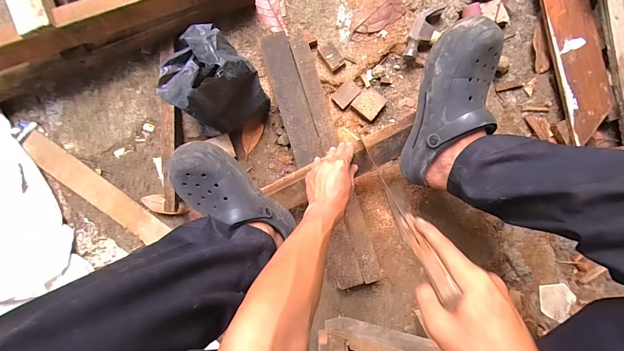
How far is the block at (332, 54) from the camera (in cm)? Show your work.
Endpoints: (318, 43), (337, 69)
Real size ≈ 7.1 cm
Size in the image = √((337 - 318)² + (69 - 43)²) = 32 px
Focal length ≈ 290 px
Distance = focal length × real size / size in the image = 290 × 7.1 / 32 = 64.3 cm
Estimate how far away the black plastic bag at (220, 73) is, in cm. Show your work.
Endpoints: (183, 32), (266, 114)
Real size ≈ 22.7 cm
Size in the image = √((266 - 183)² + (114 - 32)²) = 117 px
Distance = focal length × real size / size in the image = 290 × 22.7 / 117 = 56.3 cm
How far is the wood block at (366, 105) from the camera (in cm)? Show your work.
Endpoints: (377, 92), (359, 115)
Real size ≈ 6.5 cm
Size in the image = √((377 - 359)² + (115 - 92)²) = 29 px
Distance = focal length × real size / size in the image = 290 × 6.5 / 29 = 65.0 cm
